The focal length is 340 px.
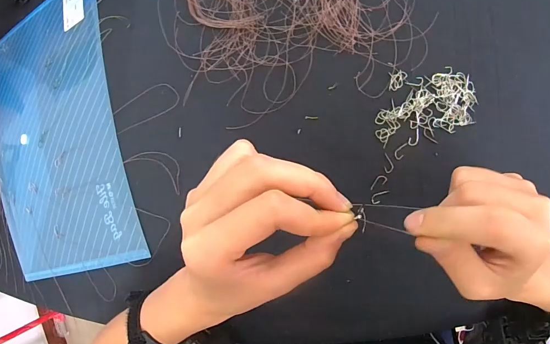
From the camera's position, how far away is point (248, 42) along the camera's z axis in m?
0.267

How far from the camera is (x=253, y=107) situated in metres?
0.272

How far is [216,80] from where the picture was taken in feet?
0.901

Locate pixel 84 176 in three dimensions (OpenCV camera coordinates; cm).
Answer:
(-19.5, 0.8, 30.6)

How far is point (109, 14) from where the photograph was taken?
29.4 cm

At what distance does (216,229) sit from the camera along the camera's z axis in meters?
0.145

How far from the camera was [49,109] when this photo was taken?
308mm

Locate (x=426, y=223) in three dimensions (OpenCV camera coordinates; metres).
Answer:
(0.065, 0.023, 0.137)

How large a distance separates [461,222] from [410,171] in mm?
137

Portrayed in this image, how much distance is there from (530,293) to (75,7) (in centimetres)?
49.8

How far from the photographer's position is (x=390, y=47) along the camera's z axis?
25.0cm

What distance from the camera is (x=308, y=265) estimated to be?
16.4 cm

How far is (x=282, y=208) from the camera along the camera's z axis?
0.474ft

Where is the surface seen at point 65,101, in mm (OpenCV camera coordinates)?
(-225, -68, 305)

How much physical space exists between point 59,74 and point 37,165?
0.340 ft
